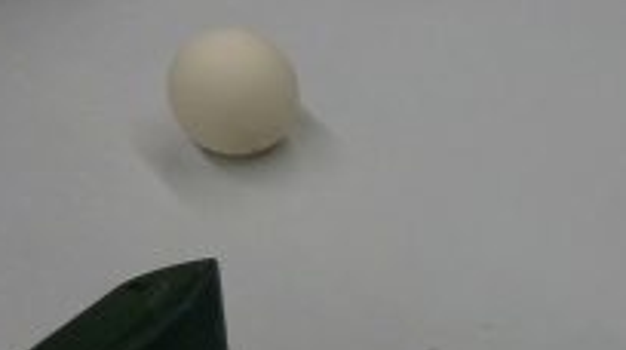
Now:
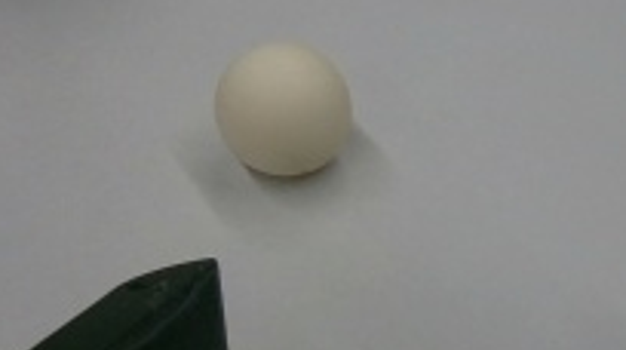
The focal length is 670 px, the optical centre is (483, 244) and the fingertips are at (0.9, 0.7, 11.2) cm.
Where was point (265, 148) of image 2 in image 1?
[216, 127]
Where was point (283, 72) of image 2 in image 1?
[233, 55]
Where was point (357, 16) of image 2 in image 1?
[308, 19]
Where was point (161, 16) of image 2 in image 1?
[116, 23]
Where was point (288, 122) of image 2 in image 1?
[237, 100]
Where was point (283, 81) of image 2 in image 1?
[233, 64]
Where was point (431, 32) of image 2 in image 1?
[379, 31]
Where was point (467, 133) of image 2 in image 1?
[415, 117]
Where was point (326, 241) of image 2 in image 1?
[279, 213]
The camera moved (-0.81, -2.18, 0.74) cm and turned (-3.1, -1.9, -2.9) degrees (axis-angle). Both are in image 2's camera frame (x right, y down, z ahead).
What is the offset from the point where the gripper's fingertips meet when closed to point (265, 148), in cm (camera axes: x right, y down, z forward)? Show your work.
Same point in image 1: (216, 127)
Lens distortion: small
Corrected for the turn = (216, 127) rotated by (3.1, 1.9, 2.9) degrees = (246, 78)
Disparity in y = 78 - 148 = -70 px
Pixels from centre = 78 - 244 = -166 px
Depth = (focal length · move down - pixels from centre · move ahead) / disparity = (670 · (-2.18) - (-166) · 0.74) / (-70) = (-1460.6 - (-122.84)) / (-70) = -1337.76 / (-70) = 19.1 cm
Right of the camera = (x - centre x) · depth / focal length = (265 - 483) · 19.1 / 670 = -6.2 cm
Down from the camera = (y - centre y) · depth / focal length = (148 - 244) · 19.1 / 670 = -2.7 cm
From the fingertips = (right, down, depth) - fingertips = (-6.2, -2.7, 19.1) - (0.9, 0.7, 11.2) = (-7.1, -3.4, 7.9) cm
Between the fingers? no
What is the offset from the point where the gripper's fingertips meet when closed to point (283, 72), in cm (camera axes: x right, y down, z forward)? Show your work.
Same point in image 1: (233, 55)
Lens distortion: small
Corrected for the turn = (233, 55) rotated by (3.1, 1.9, 2.9) degrees = (265, 6)
Disparity in y = 6 - 72 = -66 px
Pixels from centre = 6 - 244 = -238 px
Depth = (focal length · move down - pixels from centre · move ahead) / disparity = (670 · (-2.18) - (-238) · 0.74) / (-66) = (-1460.6 - (-176.12)) / (-66) = -1284.48 / (-66) = 19.5 cm
Right of the camera = (x - centre x) · depth / focal length = (283 - 483) · 19.5 / 670 = -5.8 cm
Down from the camera = (y - centre y) · depth / focal length = (72 - 244) · 19.5 / 670 = -5.0 cm
From the fingertips = (right, down, depth) - fingertips = (-5.8, -5.0, 19.5) - (0.9, 0.7, 11.2) = (-6.7, -5.7, 8.3) cm
Between the fingers? no
